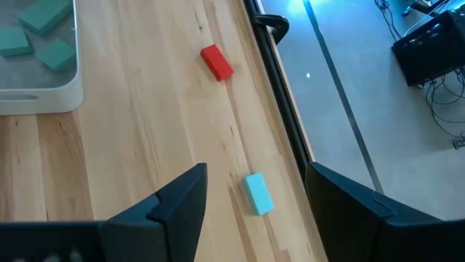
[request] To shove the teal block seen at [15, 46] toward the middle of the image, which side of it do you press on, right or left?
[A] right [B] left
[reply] [B] left
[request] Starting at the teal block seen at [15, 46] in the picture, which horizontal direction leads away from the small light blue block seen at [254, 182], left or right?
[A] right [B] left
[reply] [B] left
